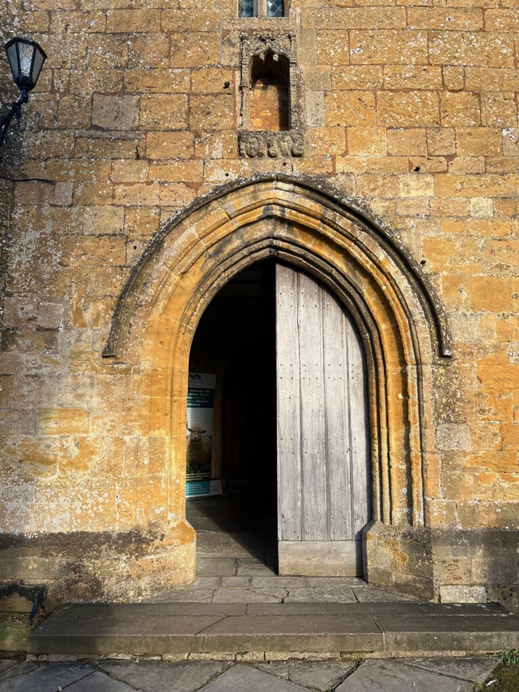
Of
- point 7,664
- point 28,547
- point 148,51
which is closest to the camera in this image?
point 7,664

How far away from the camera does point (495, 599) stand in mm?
3459

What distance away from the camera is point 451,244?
384 centimetres

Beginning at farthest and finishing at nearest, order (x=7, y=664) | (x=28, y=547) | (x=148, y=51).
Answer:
(x=148, y=51) > (x=28, y=547) > (x=7, y=664)

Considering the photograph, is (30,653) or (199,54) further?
(199,54)

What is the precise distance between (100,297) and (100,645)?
2.25 m

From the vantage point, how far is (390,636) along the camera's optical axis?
2910 mm

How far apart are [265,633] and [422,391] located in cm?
191

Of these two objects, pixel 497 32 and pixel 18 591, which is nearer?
pixel 18 591

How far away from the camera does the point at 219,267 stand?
156 inches

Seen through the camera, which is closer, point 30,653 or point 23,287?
point 30,653

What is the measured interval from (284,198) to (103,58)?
185cm

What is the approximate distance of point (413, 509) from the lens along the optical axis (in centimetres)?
361

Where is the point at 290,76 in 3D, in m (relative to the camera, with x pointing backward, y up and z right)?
(-4.02, 2.14, 0.25)

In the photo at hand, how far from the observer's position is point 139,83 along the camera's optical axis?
402 centimetres

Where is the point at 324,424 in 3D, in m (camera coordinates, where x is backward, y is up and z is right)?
(-4.07, -0.63, 0.52)

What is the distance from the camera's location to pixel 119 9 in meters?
4.11

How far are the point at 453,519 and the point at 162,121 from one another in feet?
12.1

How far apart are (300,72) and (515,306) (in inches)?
97.3

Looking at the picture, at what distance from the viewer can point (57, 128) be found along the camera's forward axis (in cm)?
396

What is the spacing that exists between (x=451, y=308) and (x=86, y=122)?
3.14 meters

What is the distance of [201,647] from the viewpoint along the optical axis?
2.87 metres

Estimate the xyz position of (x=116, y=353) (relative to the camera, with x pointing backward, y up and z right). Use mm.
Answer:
(-3646, -51, -1029)
